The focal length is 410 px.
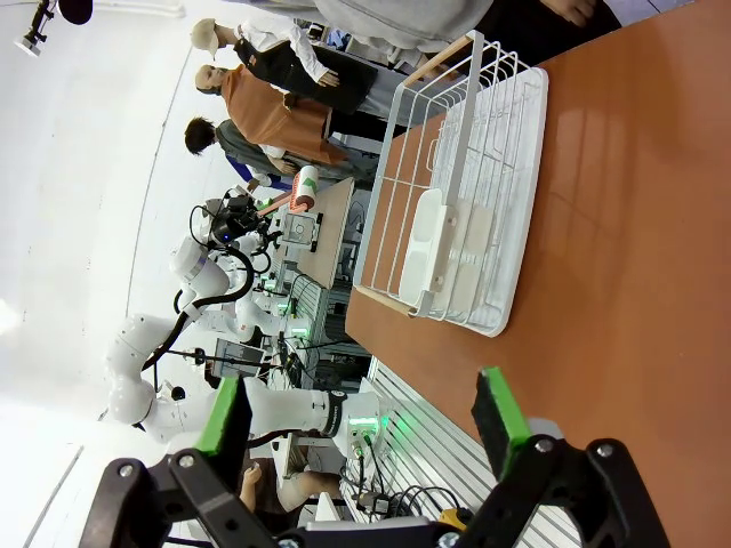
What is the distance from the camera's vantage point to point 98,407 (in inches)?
129.83

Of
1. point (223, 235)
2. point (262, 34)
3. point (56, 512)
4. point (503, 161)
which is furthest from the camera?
point (56, 512)

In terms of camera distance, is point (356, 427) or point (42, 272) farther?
point (42, 272)

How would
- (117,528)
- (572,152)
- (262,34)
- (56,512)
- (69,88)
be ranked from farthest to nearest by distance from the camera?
(69,88) > (56,512) > (262,34) > (572,152) > (117,528)

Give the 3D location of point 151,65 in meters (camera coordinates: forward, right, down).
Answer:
(3.009, -1.932, -1.947)

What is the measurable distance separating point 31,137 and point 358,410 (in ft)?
12.802

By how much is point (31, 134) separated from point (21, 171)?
0.363 m

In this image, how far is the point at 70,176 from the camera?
2.945 metres

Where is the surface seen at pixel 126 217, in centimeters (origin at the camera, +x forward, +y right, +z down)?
(317.2, -210.0, -56.6)

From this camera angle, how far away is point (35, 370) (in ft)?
9.993

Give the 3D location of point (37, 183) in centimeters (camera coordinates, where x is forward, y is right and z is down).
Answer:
(284.1, -300.4, -90.3)

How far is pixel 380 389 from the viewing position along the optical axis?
107.8cm

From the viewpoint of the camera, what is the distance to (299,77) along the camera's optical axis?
5.258 ft

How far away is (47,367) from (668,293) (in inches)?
174.17

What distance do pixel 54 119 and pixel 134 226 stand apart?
1363 mm

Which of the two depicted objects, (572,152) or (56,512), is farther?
(56,512)

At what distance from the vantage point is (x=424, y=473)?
804 millimetres

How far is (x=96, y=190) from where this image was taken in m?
3.047

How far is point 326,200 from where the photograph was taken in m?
2.171

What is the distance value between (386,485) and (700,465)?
776 mm

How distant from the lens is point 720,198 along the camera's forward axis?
285 millimetres

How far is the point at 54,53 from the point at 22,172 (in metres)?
1.196

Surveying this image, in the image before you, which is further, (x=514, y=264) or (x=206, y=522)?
(x=514, y=264)
